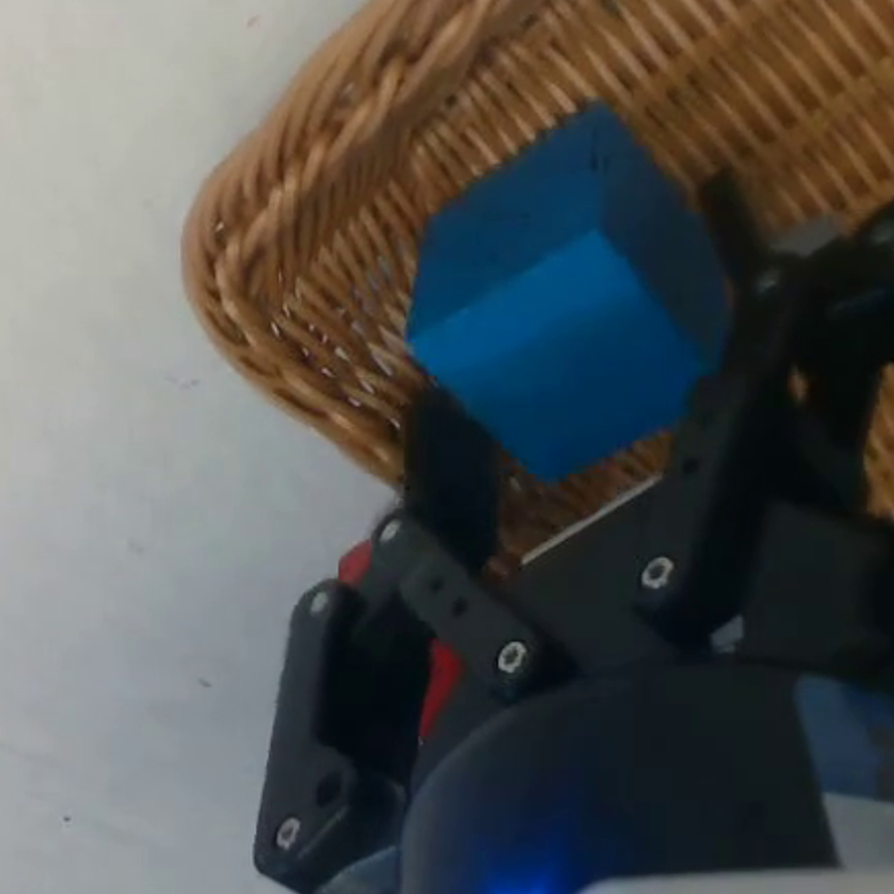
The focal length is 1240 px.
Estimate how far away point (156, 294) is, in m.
0.329
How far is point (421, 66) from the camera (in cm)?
22.8
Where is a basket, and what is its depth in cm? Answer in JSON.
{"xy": [854, 95], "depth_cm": 27.7}
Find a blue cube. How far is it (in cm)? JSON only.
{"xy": [571, 310], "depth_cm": 23.8}
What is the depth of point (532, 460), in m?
0.272
